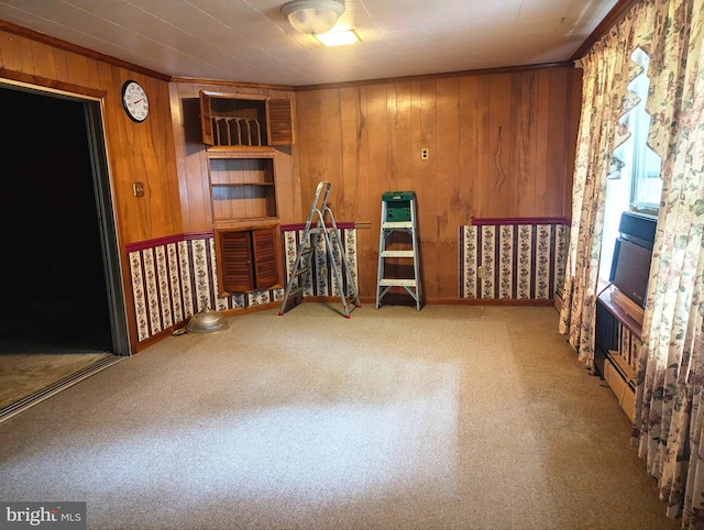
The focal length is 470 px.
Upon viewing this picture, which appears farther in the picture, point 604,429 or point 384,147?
point 384,147

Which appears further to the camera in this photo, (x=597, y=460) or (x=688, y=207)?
(x=597, y=460)

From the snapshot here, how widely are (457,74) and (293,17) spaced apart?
2.25 m

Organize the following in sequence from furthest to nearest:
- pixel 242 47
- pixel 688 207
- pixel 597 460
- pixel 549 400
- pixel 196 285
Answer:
pixel 196 285
pixel 242 47
pixel 549 400
pixel 597 460
pixel 688 207

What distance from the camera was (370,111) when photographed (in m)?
4.72

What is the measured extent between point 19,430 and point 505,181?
4.24 metres

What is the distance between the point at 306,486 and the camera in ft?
6.64

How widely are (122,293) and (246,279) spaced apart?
1.22 meters

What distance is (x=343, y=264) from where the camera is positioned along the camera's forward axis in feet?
16.4

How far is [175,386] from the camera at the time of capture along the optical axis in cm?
310

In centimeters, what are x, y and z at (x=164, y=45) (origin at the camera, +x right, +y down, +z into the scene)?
(-132, -155, 329)

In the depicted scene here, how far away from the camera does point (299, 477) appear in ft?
6.86

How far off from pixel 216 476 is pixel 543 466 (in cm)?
148

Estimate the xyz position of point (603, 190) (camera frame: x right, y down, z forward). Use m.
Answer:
(1.50, -0.44, 2.79)

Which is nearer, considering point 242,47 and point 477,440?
point 477,440

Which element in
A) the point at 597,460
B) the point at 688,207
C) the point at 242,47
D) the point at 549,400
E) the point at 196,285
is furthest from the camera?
the point at 196,285

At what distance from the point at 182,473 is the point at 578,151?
326 cm

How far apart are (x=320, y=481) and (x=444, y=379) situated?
1.23m

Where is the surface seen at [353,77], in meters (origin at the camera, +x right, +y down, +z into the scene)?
(0.02, -1.82, 4.52)

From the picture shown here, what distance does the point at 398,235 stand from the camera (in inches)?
192

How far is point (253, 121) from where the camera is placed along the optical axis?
477 cm

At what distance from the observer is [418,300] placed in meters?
4.56

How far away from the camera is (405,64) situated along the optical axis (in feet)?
13.5
